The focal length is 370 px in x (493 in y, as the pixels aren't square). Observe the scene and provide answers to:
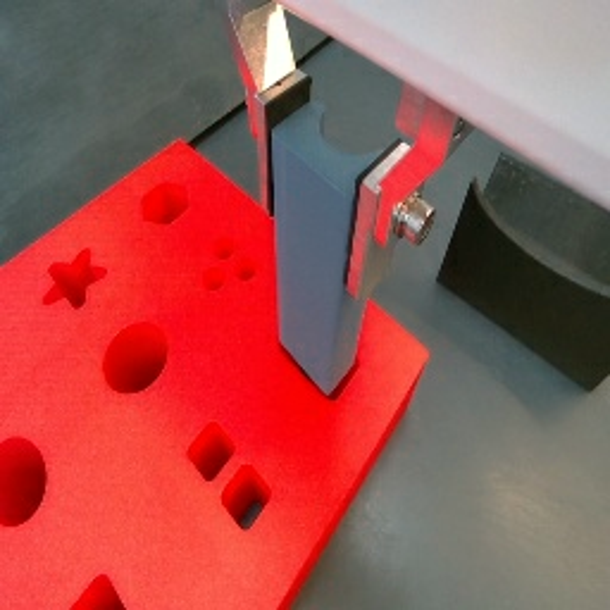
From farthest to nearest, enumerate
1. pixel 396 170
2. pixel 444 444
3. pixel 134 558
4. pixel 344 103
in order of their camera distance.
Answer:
pixel 344 103 > pixel 444 444 > pixel 134 558 > pixel 396 170

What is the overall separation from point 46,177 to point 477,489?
357 millimetres

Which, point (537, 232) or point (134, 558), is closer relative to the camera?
point (134, 558)

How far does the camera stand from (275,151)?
0.131 m

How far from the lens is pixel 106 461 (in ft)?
0.586

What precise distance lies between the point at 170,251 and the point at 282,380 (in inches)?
4.01

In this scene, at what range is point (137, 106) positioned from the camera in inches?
13.32

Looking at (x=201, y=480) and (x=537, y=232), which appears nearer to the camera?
(x=201, y=480)

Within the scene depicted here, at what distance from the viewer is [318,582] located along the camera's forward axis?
0.200m

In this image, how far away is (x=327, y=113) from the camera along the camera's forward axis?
410mm

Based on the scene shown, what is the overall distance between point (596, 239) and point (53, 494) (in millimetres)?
384

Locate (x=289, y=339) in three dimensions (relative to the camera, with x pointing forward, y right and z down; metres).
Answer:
(0.189, -0.004, 0.012)

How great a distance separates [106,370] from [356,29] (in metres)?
0.187

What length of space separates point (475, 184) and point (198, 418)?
199 millimetres

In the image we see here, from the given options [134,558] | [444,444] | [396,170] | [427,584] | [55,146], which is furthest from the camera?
[55,146]

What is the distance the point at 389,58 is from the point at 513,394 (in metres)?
0.232

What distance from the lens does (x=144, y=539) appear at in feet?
0.535

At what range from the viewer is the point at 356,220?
12.0 centimetres

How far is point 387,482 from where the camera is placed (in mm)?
224

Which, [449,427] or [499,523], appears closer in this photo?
[499,523]

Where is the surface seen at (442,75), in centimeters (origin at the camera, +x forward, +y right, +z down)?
(7.0, 2.7, -3.3)

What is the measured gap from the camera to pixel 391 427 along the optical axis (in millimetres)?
222

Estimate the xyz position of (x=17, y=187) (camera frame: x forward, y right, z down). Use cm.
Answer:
(28.5, -21.6, -7.0)
